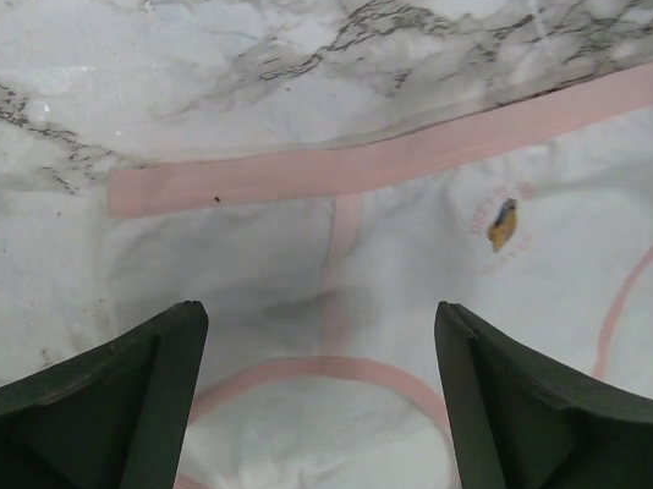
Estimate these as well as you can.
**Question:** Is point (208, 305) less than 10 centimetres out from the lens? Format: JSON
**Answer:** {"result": false}

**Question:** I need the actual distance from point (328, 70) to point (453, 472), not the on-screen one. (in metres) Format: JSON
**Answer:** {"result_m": 0.183}

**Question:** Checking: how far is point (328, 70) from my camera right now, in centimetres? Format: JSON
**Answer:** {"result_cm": 16.1}

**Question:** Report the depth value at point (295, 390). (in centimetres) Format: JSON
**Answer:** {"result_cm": 18.8}

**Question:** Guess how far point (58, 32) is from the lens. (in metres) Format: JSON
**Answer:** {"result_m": 0.141}

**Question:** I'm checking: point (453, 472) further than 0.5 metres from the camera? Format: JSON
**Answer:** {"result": false}

